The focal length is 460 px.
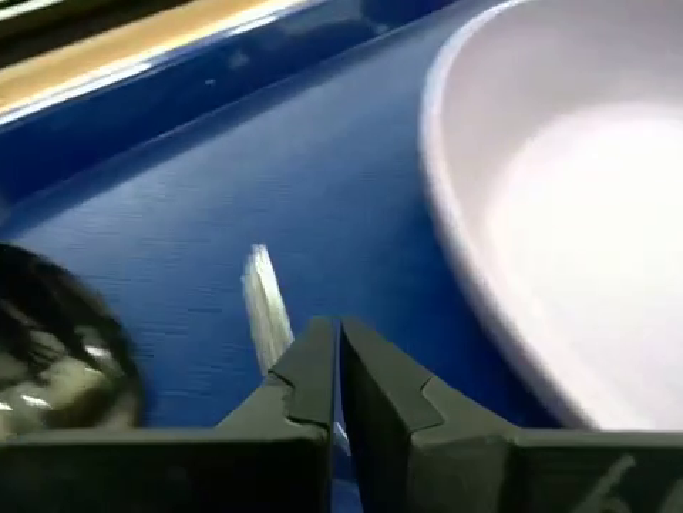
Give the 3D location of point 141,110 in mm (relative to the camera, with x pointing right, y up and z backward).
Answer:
(-75, 54, -166)

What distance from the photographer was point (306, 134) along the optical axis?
0.185 meters

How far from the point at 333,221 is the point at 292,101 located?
6.5cm

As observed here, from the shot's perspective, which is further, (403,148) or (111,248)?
(403,148)

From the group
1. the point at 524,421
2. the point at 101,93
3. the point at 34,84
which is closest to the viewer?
the point at 524,421

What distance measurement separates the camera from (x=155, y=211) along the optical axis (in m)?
0.154

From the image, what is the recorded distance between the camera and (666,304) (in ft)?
0.522

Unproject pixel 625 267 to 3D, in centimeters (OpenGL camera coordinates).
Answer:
(9.7, -0.4, -16.6)

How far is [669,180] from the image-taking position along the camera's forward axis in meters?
0.186

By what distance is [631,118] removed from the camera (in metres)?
0.200

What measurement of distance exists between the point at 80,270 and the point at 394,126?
0.434 ft

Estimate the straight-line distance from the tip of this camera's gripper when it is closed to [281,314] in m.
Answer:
0.033

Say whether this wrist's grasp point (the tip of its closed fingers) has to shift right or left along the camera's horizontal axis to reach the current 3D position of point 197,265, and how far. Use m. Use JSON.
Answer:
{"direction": "left", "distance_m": 0.048}

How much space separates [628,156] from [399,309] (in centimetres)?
12.0

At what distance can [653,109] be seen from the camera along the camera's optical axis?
201 millimetres

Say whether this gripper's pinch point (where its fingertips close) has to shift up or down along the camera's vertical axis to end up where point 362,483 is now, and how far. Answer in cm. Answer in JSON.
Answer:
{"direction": "down", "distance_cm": 2.2}

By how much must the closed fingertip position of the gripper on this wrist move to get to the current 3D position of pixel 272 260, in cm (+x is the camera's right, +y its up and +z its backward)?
(-2.4, 1.9, -4.0)

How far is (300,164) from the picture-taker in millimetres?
176

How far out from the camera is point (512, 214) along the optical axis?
17.2 centimetres

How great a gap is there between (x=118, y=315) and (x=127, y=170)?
0.195 feet

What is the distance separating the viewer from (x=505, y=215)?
17.1cm

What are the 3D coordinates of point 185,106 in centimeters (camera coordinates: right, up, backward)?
(-6.1, 5.9, -17.7)

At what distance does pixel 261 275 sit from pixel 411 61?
0.139 metres

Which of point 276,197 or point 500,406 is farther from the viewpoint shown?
point 276,197

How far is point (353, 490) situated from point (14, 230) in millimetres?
132

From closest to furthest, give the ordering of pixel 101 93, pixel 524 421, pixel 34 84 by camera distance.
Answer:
pixel 524 421, pixel 101 93, pixel 34 84

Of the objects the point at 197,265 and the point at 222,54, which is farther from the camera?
the point at 222,54
